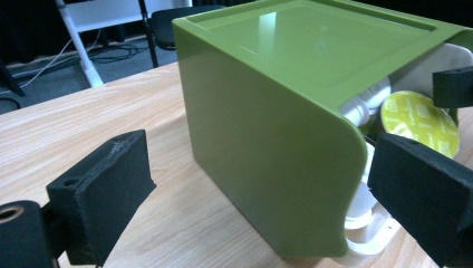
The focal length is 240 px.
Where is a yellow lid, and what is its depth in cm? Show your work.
Location: (414, 120)
Edges: (382, 104), (458, 135)
Span in pixels = √((458 - 382)² + (135 - 104)²) = 82 px
True span ≈ 5.3 cm
Depth = focal length · true span / span in pixels = 240 · 5.3 / 82 = 15.5 cm
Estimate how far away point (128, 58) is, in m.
1.715
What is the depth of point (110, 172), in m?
0.069
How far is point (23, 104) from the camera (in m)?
1.340
